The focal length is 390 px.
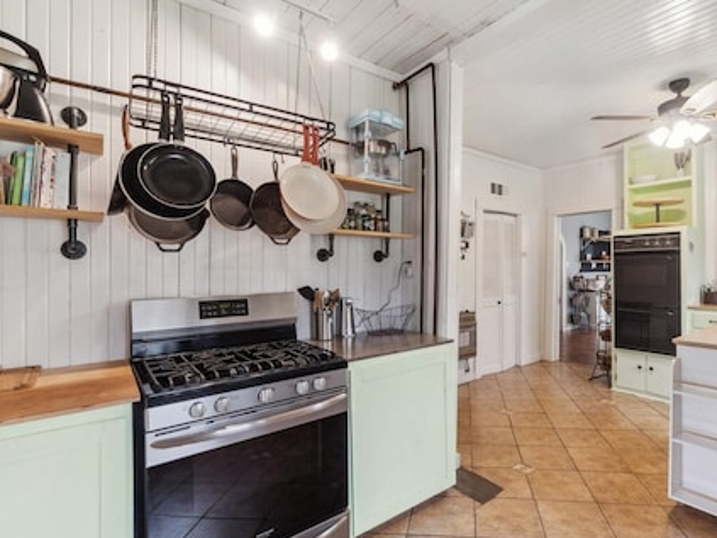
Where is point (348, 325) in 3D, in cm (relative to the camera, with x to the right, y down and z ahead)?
(-3, 33, 234)

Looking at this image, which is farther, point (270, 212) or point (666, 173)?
point (666, 173)

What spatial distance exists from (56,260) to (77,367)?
465 millimetres

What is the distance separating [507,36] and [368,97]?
3.18 ft

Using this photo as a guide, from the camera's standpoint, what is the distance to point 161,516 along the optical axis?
57.4 inches

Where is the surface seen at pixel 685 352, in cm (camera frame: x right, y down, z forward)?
(178, 45, 186)

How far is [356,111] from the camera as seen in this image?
2643 millimetres

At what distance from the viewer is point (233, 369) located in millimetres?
1627

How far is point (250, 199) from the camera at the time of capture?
7.24 ft

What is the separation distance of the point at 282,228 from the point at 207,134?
60 centimetres

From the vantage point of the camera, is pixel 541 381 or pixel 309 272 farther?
pixel 541 381

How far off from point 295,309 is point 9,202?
1.22 m

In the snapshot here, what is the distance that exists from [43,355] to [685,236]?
184 inches

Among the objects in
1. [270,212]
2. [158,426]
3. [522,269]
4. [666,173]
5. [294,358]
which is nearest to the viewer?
[158,426]

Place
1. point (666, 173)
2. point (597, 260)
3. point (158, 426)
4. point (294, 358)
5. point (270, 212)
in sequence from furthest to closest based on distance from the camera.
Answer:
point (597, 260)
point (666, 173)
point (270, 212)
point (294, 358)
point (158, 426)

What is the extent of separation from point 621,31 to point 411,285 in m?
2.03

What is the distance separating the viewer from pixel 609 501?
2.03 meters

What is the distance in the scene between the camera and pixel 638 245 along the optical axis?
3596 millimetres

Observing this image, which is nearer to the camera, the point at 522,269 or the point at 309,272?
the point at 309,272

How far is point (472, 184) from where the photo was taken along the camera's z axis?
4.39m

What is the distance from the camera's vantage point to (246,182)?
2.27m

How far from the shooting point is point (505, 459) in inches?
103

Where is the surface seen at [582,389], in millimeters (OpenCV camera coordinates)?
(2476, 1318, 3919)
